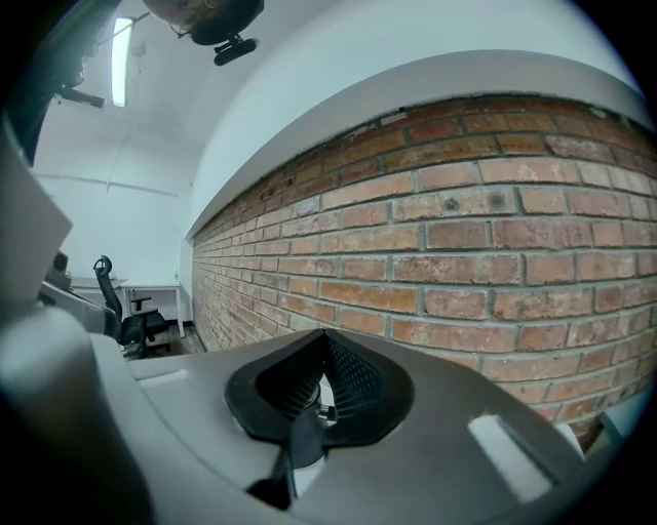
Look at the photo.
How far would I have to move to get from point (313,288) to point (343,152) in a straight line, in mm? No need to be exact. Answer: Around 372 millimetres
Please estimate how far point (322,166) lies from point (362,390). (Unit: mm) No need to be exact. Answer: Around 476 millimetres
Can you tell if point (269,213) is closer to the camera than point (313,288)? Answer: No
